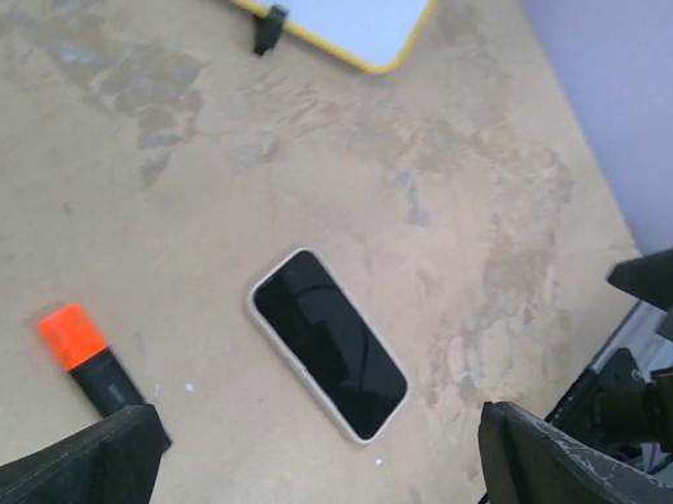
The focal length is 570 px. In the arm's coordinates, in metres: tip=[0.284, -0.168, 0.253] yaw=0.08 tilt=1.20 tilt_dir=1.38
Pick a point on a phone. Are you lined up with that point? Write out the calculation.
Phone: at (306, 315)
Going straight down, the gripper lands at: (113, 453)
Error right in the image: about 0.124 m
Error up in the image: about 0.104 m
Image right, in the arm's axes = (cos(yaw), sin(yaw)) = (cos(0.08), sin(0.08)) = (0.997, 0.080)
Image up, in the arm's axes = (-sin(yaw), cos(yaw)) = (-0.080, 0.997)
Move = error right * image right + error up * image up = 0.124 * (0.997, 0.080) + 0.104 * (-0.080, 0.997) = (0.115, 0.114) m
Goal = tip + move = (0.284, -0.168) + (0.115, 0.114) = (0.399, -0.054) m
Distance to move = sqrt(0.115^2 + 0.114^2) = 0.162 m
Lined up (within 0.02 m)? 0.162 >= 0.02, so no
